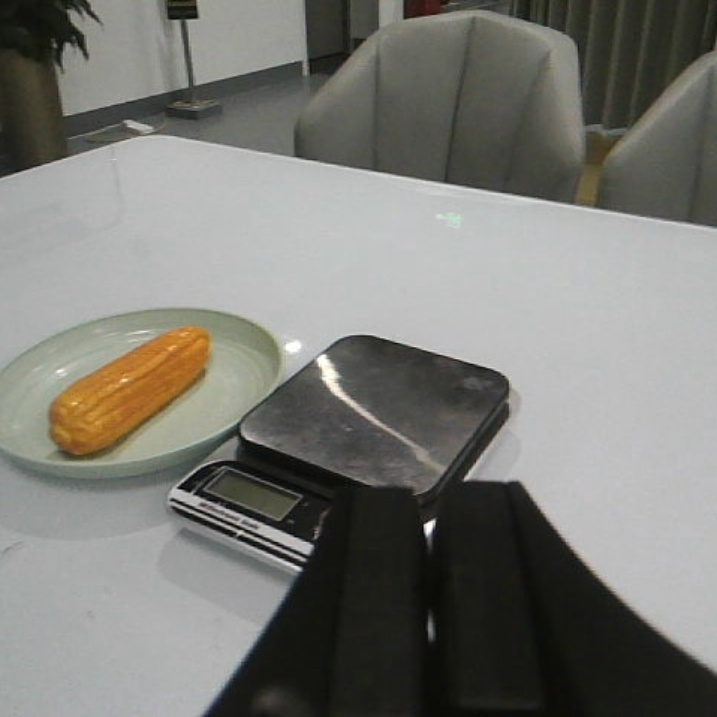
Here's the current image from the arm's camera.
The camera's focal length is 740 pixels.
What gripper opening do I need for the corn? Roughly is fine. roughly 4 cm
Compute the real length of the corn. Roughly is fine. roughly 12 cm
